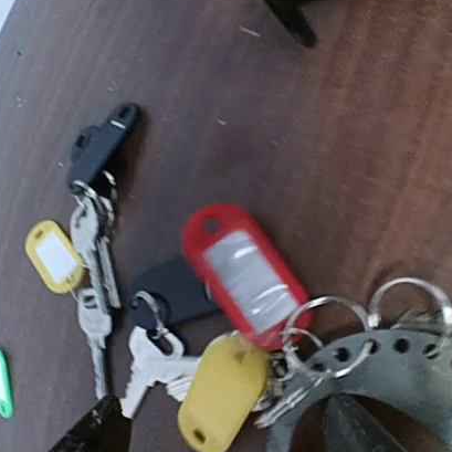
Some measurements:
Suppose a tracker confused the two and placed the small yellow-tagged key at (229, 384) at the yellow tag at (54, 258)'s location. In the image, is its error toward the right or left?
=> left
Suppose a half-photo thumbnail must include the yellow tag at (54, 258). Which half, right or left, should it show?
=> left
Suppose a depth sensor's output is colored so far things are bright and near things are dark. Which of the silver key at (94, 317) or the small yellow-tagged key at (229, 384) shows up darker?
=> the small yellow-tagged key
With pixel rows counted downward from the top edge, which has the smaller row number, the small yellow-tagged key at (229, 384) or the yellow tag at (54, 258)?
=> the yellow tag
Should a centred tool travel towards or away from the left side of the frame to grab the silver key at (94, 317)?
=> towards
Of the statements the yellow tag at (54, 258) is nearer or the small yellow-tagged key at (229, 384) is nearer, regarding closeness to the lens, which one holds?
=> the small yellow-tagged key is nearer
